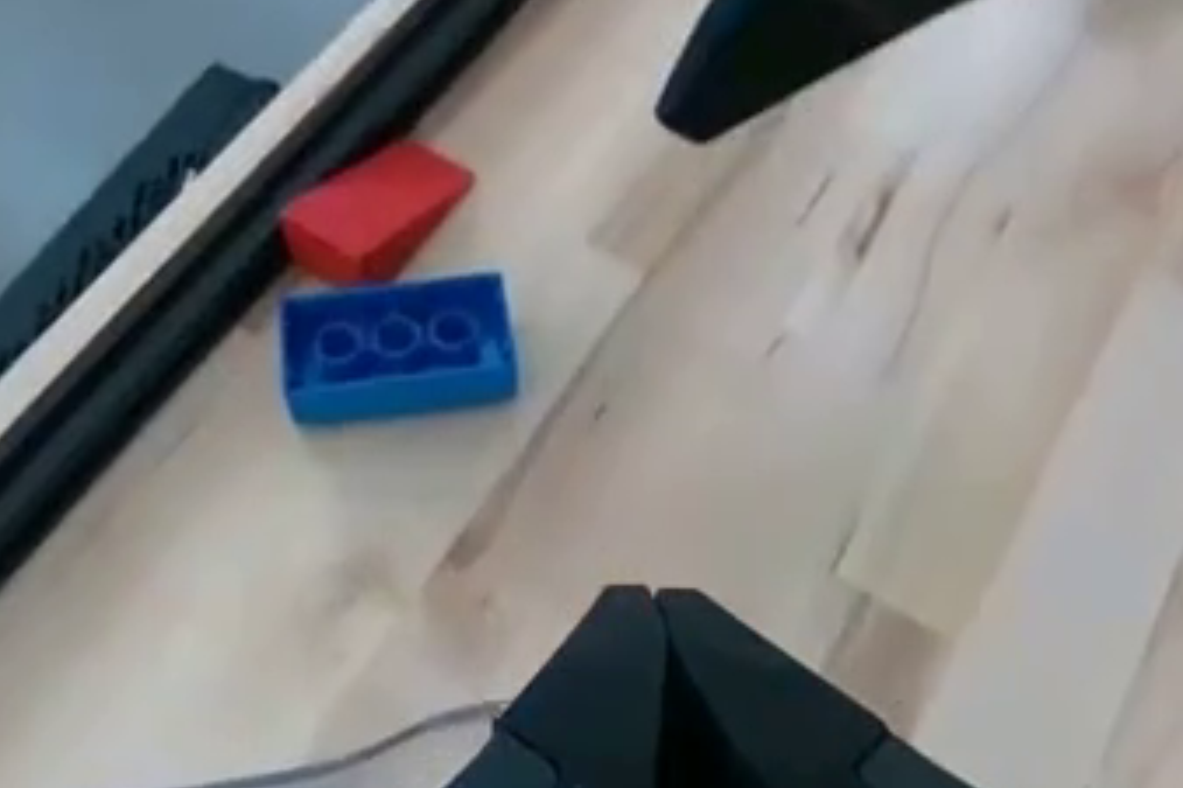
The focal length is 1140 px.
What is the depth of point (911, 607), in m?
0.31
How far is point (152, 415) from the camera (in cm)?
32.8
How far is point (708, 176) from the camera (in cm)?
37.2
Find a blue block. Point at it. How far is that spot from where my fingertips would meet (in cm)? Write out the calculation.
Where the fingertips would meet: at (655, 642), depth ~ 11.0 cm
Blue block: at (393, 348), depth ~ 32.6 cm
Forward = object depth - fingertip depth = 32.6 - 11.0 = 21.6 cm
Right of the fingertips ~ -5.5 cm
Down from the fingertips ~ -4.7 cm
Total distance = sqrt(forward**2 + right**2 + down**2) = sqrt(21.6**2 + (-5.5)**2 + (-4.7)**2) = 22.8 cm
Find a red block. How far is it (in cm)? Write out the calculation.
Location: (365, 218)
Edges: (341, 175), (415, 249)
Size in pixels = sqrt((415 - 341)**2 + (249 - 175)**2) = 105 px
Physical size ~ 3.2 cm
Distance = focal length * physical size / size in pixels = 1140 * 3.2 / 105 = 34.7 cm
